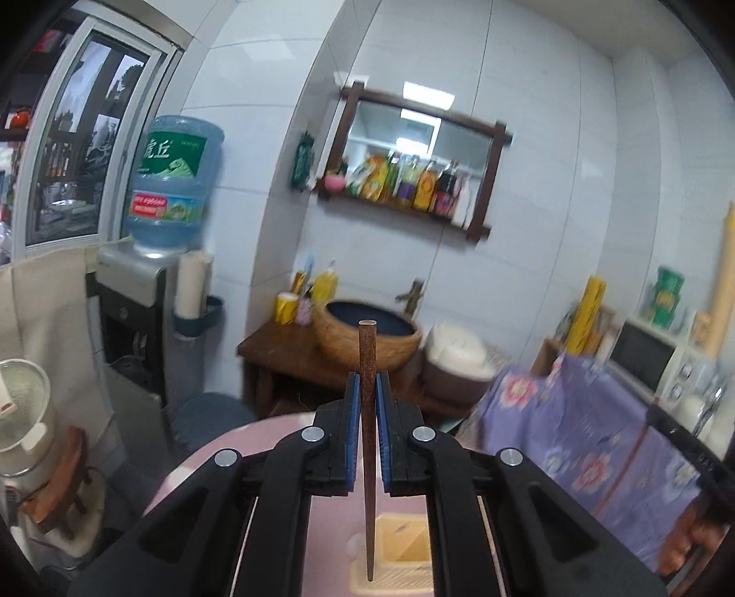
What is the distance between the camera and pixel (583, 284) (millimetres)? 1140 millimetres
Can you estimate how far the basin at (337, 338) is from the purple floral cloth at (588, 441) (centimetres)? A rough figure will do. 97 centimetres
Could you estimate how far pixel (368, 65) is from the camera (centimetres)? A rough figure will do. 95 centimetres
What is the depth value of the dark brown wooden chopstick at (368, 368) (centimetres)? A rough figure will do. 11 centimetres
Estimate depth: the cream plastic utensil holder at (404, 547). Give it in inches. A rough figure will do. 11 inches
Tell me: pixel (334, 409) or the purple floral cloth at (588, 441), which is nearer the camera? Pixel (334, 409)
